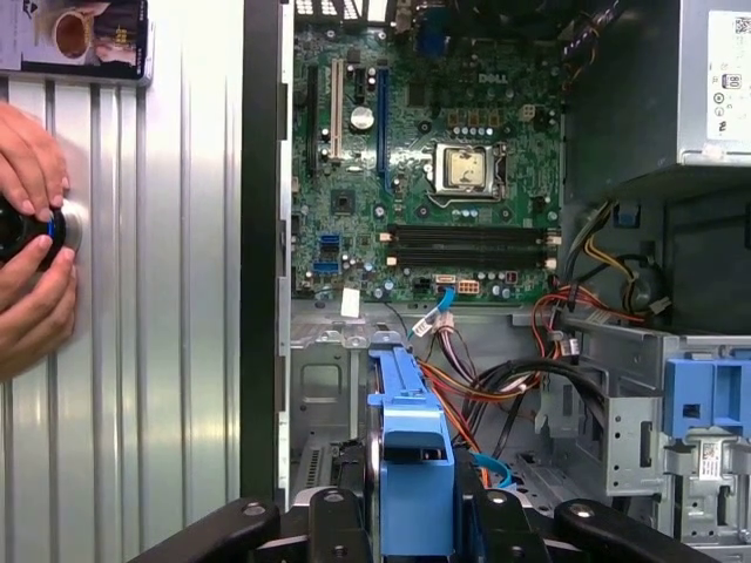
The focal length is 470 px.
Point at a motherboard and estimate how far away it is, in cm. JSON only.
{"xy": [426, 182], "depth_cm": 41.7}
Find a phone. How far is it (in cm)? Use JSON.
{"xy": [79, 40], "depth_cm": 40.1}
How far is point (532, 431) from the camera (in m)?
0.440
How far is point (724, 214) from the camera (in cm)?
36.4
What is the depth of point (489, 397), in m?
0.367
